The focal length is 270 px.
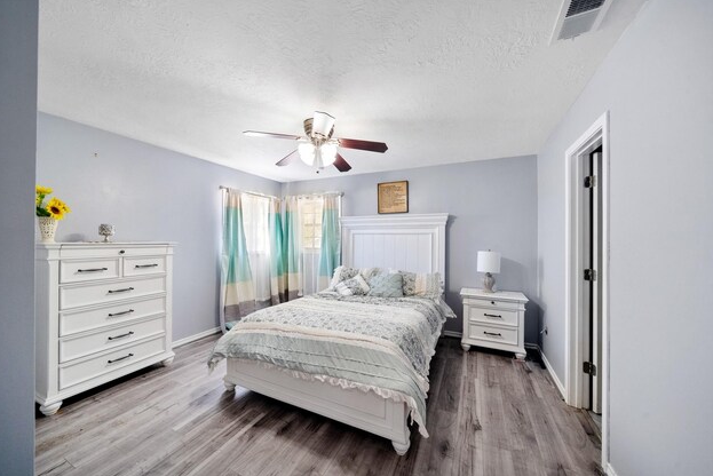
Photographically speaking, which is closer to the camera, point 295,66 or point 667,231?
point 667,231

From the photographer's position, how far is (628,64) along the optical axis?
1363 mm

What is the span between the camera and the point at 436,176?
12.7 ft

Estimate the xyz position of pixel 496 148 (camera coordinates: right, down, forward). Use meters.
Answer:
(1.65, -1.06, 3.18)

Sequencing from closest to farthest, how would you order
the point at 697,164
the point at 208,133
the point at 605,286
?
the point at 697,164
the point at 605,286
the point at 208,133

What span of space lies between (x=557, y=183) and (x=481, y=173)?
3.93 feet

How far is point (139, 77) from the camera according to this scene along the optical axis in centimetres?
182

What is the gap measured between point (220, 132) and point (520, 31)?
8.53 ft

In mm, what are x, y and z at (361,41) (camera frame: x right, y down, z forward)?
(25, -1074, 1470)

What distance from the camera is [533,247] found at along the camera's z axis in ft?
11.1

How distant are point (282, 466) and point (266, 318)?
1050mm

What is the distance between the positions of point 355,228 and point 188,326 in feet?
8.76

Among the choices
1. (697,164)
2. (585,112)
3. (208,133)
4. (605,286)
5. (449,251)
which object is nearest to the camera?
(697,164)

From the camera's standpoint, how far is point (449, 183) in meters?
3.81

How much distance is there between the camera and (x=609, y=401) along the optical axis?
1.52 metres

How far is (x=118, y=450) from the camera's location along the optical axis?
1.72m

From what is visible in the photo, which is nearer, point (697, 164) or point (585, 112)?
point (697, 164)

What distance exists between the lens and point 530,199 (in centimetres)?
340

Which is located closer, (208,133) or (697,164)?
(697,164)

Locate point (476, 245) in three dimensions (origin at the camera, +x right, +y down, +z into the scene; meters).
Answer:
(1.63, 0.10, 3.66)

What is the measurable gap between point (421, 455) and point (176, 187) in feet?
12.3

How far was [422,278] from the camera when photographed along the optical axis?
11.2 feet

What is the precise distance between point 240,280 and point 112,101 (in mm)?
2596
